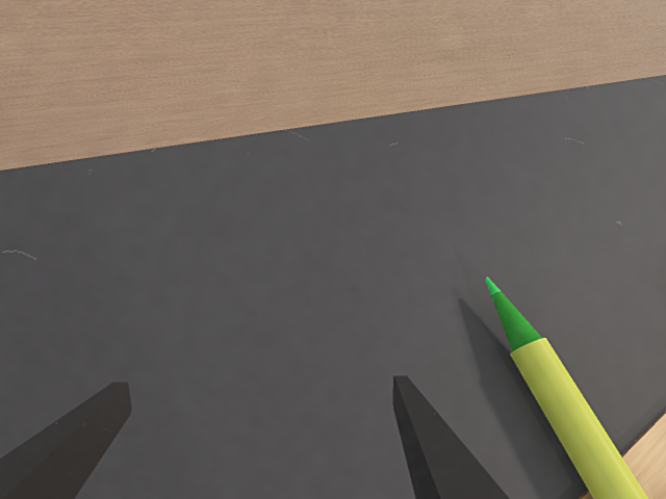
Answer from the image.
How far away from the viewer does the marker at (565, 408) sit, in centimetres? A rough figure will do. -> 18 centimetres.
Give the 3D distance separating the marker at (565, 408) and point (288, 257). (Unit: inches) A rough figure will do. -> 6 inches.
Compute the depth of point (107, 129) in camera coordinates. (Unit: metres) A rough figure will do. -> 1.46 metres.
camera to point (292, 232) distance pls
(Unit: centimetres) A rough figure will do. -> 23 centimetres.
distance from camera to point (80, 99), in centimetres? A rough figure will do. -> 152 centimetres.
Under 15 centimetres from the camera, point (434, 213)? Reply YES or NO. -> NO.
